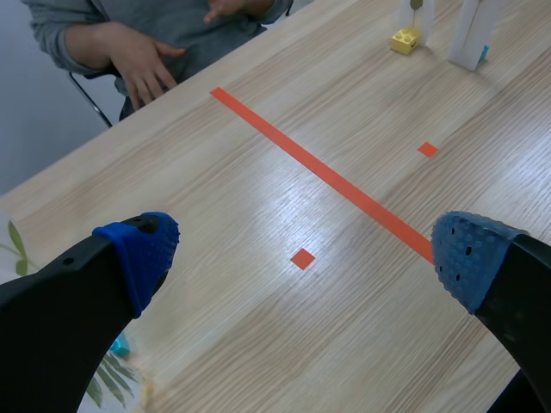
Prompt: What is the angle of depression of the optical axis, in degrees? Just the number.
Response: 57

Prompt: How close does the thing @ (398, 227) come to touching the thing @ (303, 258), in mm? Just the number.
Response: 82

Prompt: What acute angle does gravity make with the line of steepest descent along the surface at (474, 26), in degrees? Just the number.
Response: 0

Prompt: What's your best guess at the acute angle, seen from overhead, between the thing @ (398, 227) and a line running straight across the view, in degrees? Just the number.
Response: 49

